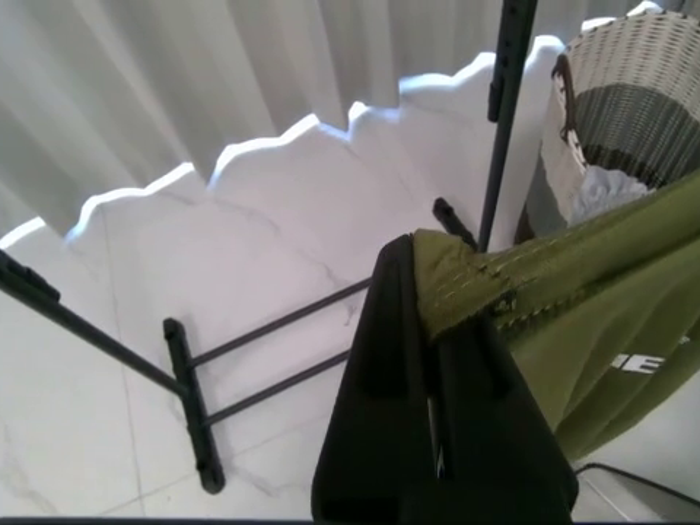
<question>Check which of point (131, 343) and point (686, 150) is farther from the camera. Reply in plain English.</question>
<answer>Looks like point (131, 343).</answer>
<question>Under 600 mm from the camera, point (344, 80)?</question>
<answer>no</answer>
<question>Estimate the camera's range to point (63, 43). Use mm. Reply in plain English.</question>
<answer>Approximately 1032 mm.</answer>
